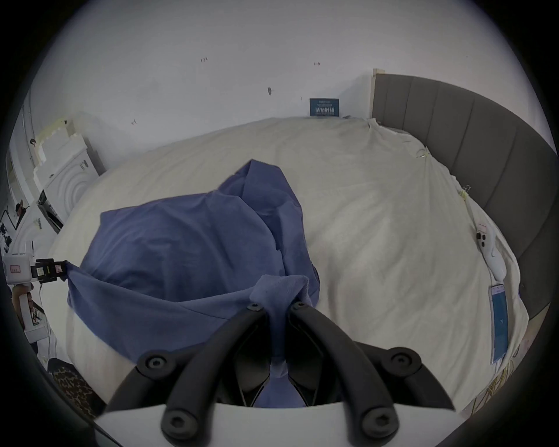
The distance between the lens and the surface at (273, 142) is 51cm.
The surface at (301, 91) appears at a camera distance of 74cm.
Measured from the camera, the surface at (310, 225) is 26cm away.
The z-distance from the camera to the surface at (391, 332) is 14cm.
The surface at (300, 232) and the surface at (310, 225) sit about 3cm from each other.
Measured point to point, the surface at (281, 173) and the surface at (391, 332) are 32cm apart.
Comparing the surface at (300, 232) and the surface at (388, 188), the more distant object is the surface at (388, 188).
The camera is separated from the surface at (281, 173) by 32cm.
